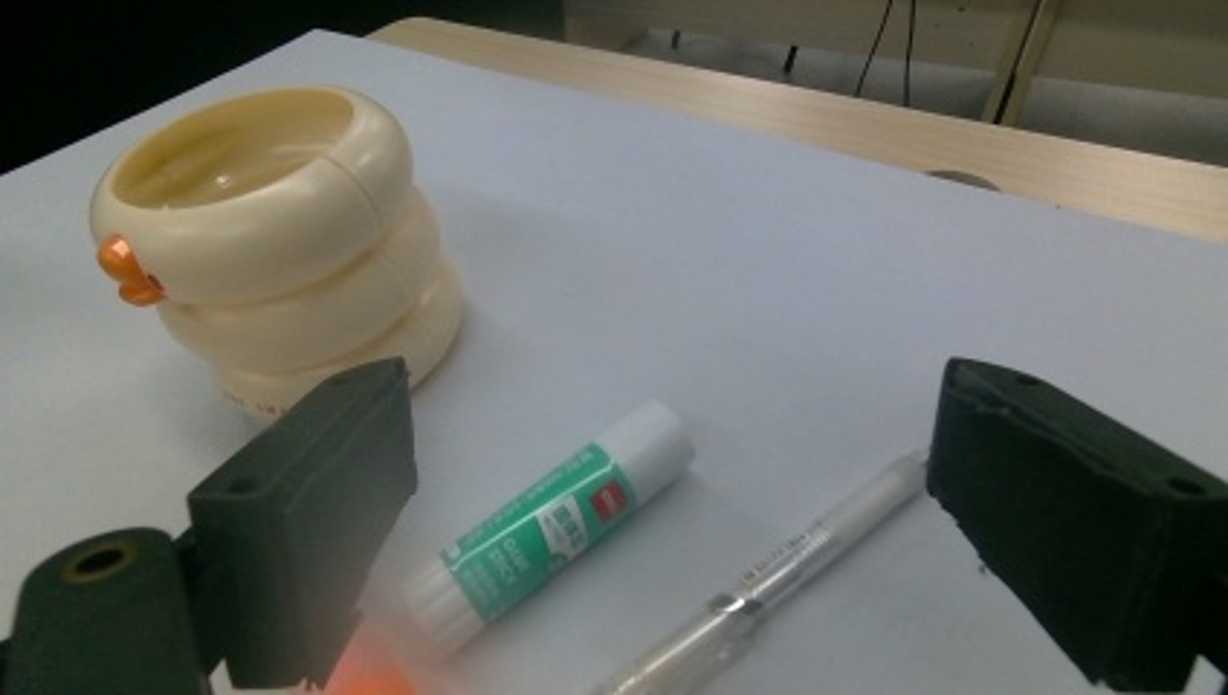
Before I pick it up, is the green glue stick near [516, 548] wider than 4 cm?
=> No
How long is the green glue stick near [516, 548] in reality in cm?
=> 9.5 cm
